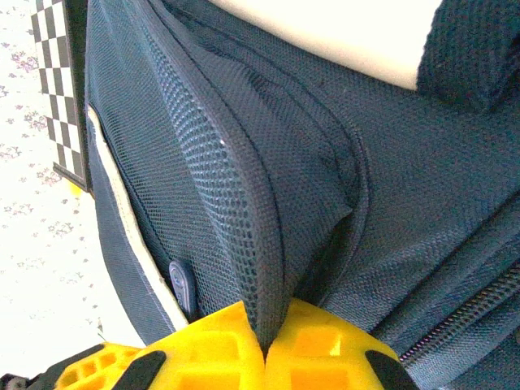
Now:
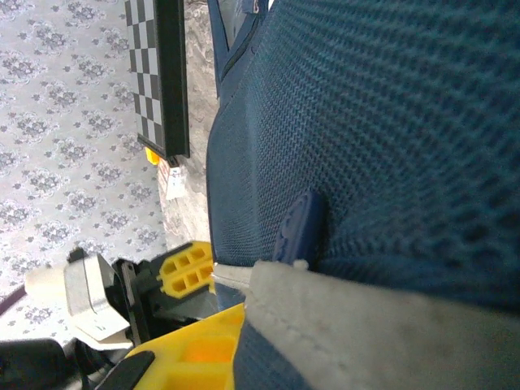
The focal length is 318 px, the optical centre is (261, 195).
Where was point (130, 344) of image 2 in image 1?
out of view
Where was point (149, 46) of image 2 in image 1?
[61, 65]
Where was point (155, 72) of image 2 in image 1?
[70, 94]
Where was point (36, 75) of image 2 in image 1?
out of view
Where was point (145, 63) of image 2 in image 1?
[58, 84]
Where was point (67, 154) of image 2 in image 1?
out of view
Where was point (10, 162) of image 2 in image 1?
out of view
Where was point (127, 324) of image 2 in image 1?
out of view
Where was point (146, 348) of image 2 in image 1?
on the gripper
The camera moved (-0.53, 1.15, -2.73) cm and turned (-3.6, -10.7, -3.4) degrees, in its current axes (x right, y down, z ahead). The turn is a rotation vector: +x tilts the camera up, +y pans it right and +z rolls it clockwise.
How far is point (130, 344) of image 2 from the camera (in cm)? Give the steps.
Same point in image 1: out of view, so can't triangulate
Depth by eye: about 24.0 cm
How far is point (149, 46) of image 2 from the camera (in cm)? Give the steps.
Same point in image 1: (61, 65)
Lens distortion: small
Without the rotation = (61, 65) rotated by (3.6, 10.7, 3.4) degrees = (140, 45)
Shift in x = 140 - 149 = -9 px, too small to triangulate
Depth by eye: about 51.0 cm
